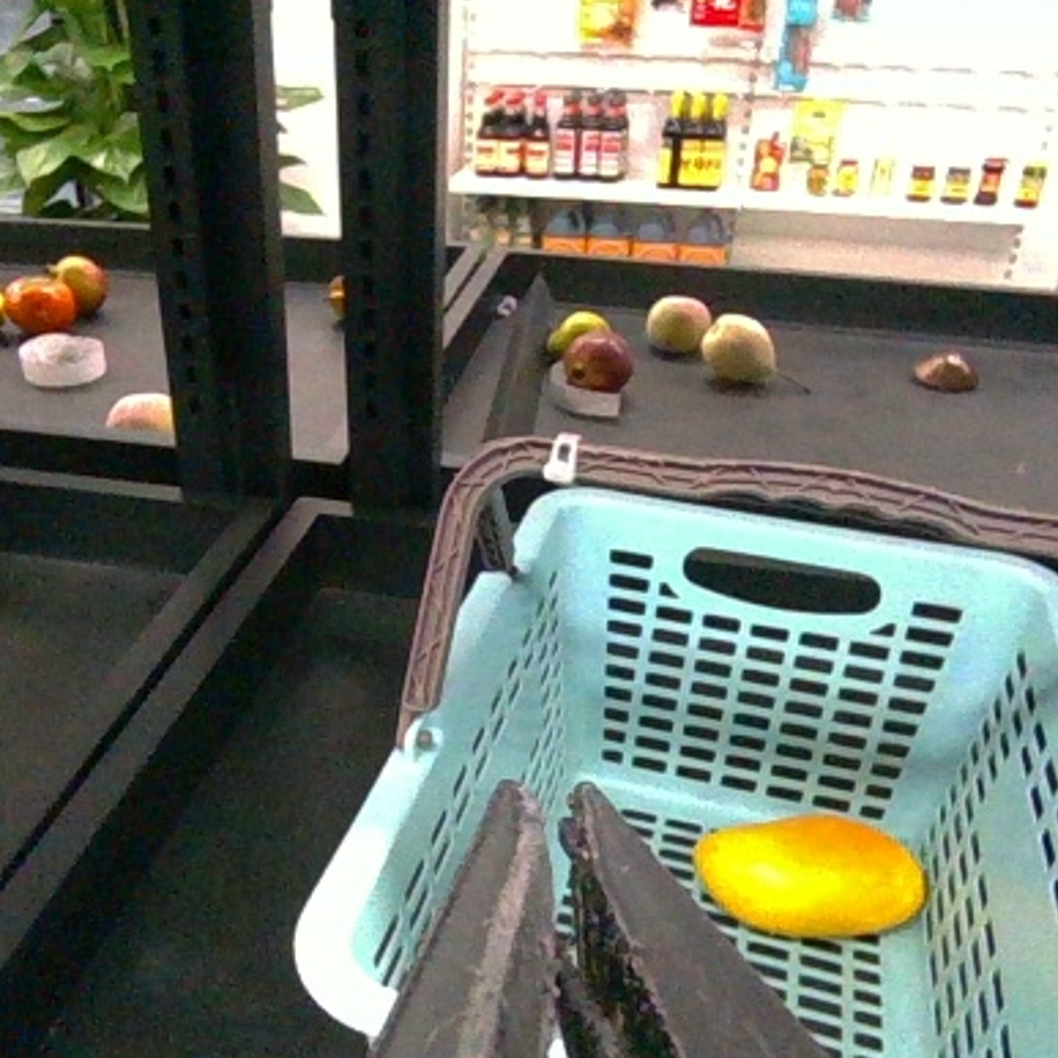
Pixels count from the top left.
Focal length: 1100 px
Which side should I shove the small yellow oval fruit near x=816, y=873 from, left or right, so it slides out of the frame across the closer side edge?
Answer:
Left.
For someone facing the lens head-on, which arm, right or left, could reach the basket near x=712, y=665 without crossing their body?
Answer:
Left.
